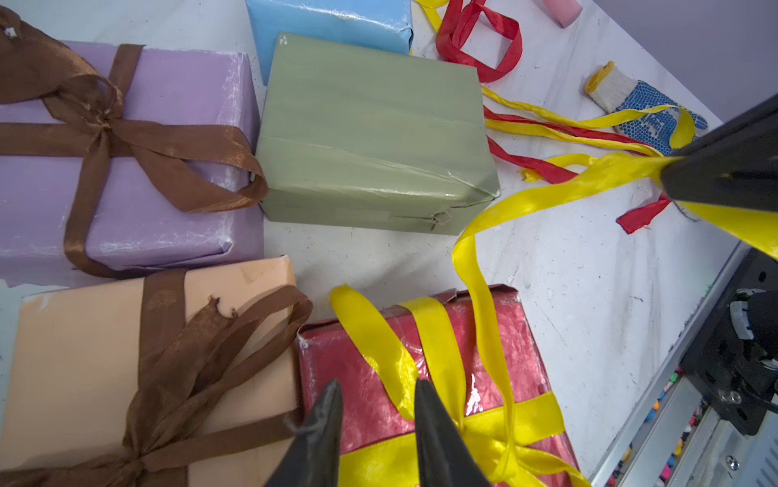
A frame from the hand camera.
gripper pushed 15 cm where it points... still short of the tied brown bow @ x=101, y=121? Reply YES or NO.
NO.
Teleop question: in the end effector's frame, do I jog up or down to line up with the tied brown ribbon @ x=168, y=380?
Move down.
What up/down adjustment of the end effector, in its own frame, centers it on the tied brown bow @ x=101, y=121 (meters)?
It's 0.074 m up in the gripper's frame.
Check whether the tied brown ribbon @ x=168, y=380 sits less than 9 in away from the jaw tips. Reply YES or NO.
YES.
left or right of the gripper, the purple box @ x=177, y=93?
The purple box @ x=177, y=93? left.
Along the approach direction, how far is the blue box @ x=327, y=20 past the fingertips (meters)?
0.205 m more.
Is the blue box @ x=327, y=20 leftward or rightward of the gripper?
For the blue box @ x=327, y=20, it's left.
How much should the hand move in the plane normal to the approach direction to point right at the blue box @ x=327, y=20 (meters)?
Move the gripper 0.044 m left and 0.135 m up.
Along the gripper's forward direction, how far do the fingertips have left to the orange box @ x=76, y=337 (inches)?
Around 1.4 in forward.
